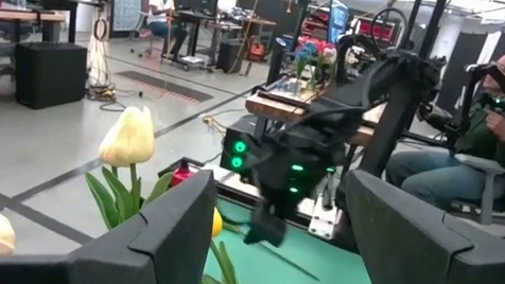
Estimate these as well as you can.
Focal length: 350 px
How long would a straight line from the long green leaf seen at (101, 195) to the yellow tulip seen at (127, 145) be? Use inches. -> ~2.6in
For the yellow tulip seen at (127, 145), is its width over 4in? -> No
